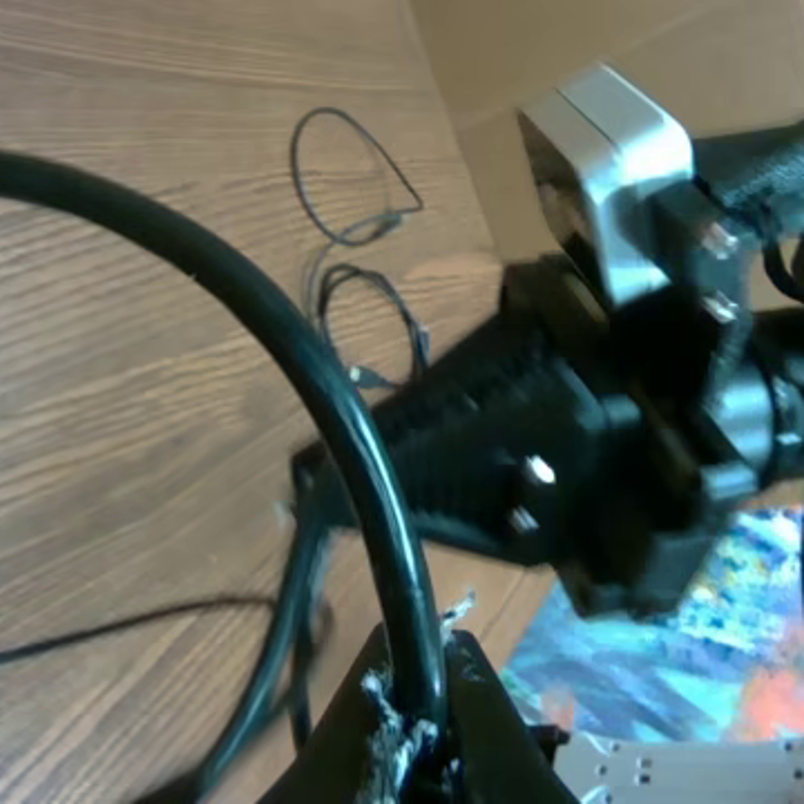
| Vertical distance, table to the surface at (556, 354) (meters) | 0.342 |
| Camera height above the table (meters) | 0.415 |
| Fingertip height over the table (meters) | 0.356 |
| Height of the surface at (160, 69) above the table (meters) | 0.000 |
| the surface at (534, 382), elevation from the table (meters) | 0.338 |
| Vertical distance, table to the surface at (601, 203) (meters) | 0.371 |
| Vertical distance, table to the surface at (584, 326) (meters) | 0.348 |
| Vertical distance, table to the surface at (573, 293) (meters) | 0.344 |
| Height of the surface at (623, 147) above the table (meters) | 0.379 |
